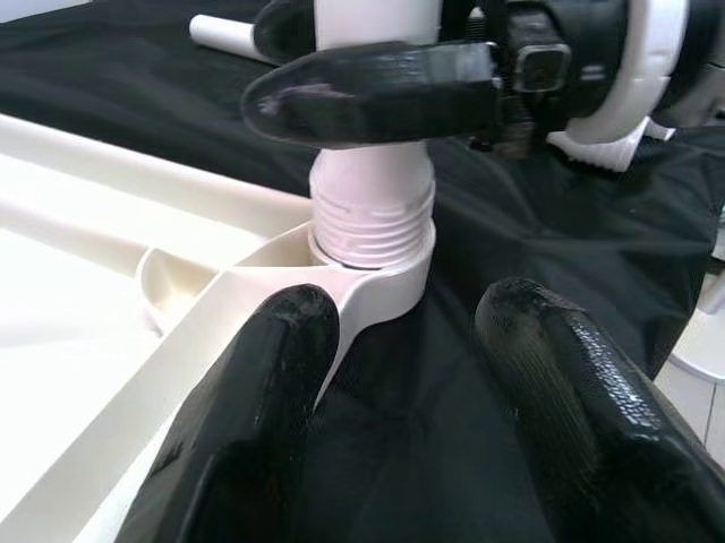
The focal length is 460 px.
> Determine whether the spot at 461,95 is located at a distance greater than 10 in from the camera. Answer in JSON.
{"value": false}
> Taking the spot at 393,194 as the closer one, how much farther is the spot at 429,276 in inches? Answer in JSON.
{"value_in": 2.1}
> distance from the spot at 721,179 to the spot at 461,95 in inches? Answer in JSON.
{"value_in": 11.1}
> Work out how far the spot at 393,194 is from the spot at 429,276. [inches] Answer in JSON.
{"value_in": 2.6}
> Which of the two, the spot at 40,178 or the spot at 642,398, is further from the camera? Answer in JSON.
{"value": "spot at 40,178"}
